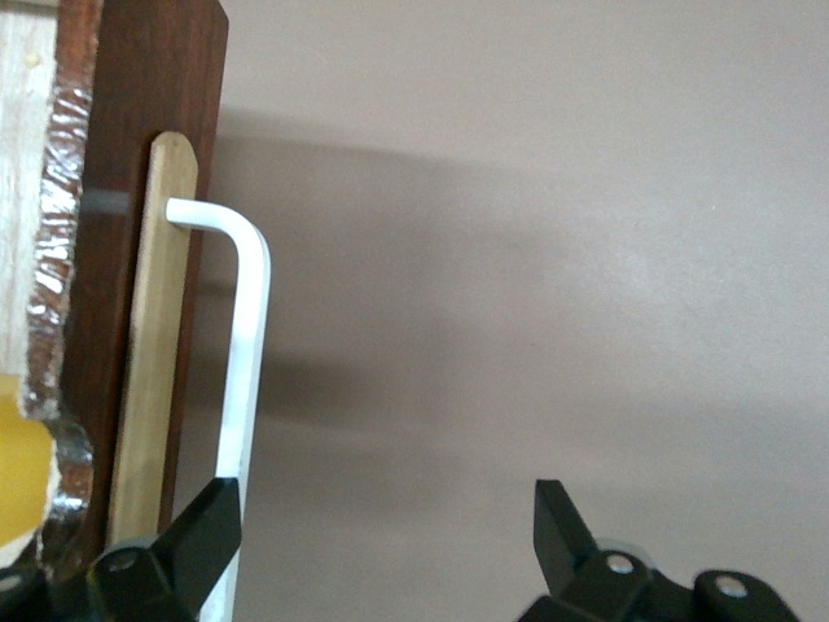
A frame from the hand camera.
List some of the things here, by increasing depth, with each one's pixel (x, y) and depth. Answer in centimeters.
1. brown wooden door: [128, 73]; 13.0 cm
2. yellow object: [26, 447]; 16.7 cm

